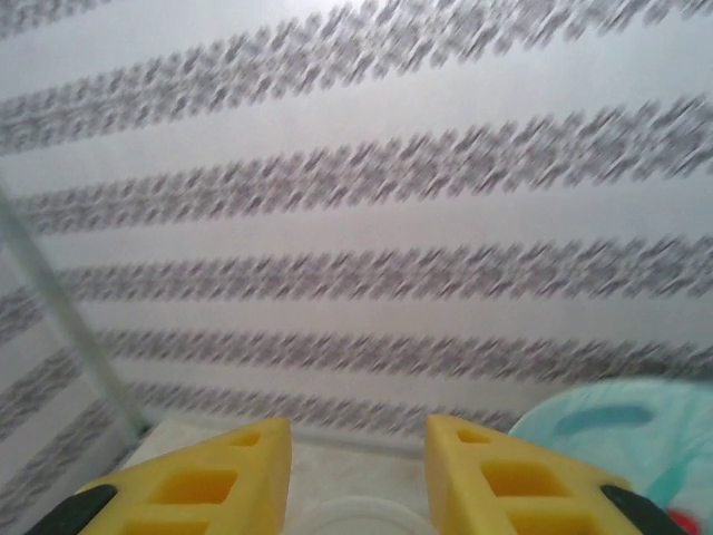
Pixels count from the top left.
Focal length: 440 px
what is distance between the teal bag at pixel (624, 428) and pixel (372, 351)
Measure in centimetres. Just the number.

32.9

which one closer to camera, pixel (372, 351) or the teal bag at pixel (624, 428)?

teal bag at pixel (624, 428)

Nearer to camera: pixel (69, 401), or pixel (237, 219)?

pixel (237, 219)

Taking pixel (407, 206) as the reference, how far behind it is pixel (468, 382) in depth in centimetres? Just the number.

10.6

